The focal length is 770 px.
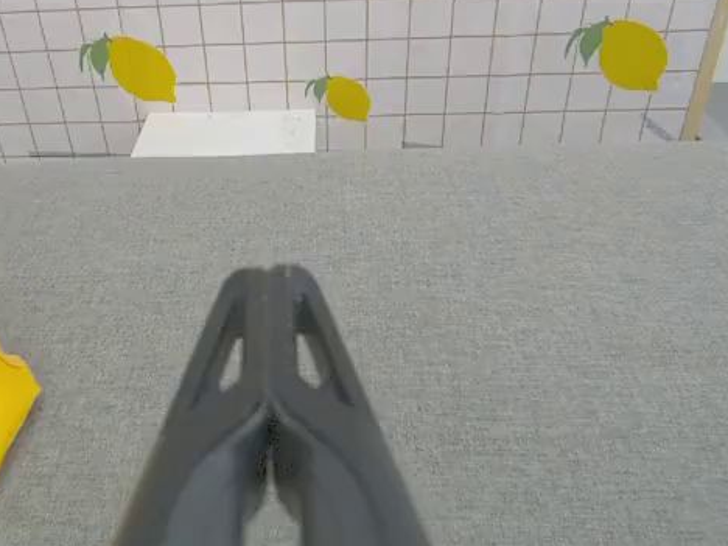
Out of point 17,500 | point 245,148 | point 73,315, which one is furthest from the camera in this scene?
point 245,148

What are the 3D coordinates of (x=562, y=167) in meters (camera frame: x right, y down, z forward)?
(0.107, -0.059, 0.435)

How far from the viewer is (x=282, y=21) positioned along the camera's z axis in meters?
0.882

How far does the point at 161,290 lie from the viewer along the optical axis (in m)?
0.335

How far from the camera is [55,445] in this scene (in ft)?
0.868

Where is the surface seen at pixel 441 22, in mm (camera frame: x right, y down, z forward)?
(88, -295, 900)

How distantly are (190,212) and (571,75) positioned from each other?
0.688 metres

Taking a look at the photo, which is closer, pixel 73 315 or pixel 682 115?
pixel 73 315

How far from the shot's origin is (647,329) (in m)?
0.320

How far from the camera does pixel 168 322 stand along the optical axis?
1.037ft

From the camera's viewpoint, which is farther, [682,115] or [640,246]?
[682,115]

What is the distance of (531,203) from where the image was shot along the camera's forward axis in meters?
0.398

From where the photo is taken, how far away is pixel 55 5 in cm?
84.7

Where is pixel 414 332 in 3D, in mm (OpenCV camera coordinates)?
(19, 23, 314)

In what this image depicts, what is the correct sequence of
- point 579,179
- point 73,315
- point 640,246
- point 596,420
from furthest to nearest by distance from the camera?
point 579,179 > point 640,246 > point 73,315 > point 596,420

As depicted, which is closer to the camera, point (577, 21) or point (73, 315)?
point (73, 315)

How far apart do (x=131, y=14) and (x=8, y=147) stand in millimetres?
261

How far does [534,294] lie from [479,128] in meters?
0.676

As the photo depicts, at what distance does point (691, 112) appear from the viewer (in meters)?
0.992

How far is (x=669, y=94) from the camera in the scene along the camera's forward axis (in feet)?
3.207

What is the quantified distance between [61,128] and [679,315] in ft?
2.758

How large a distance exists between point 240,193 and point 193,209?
0.089 feet

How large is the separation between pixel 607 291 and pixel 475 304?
56mm
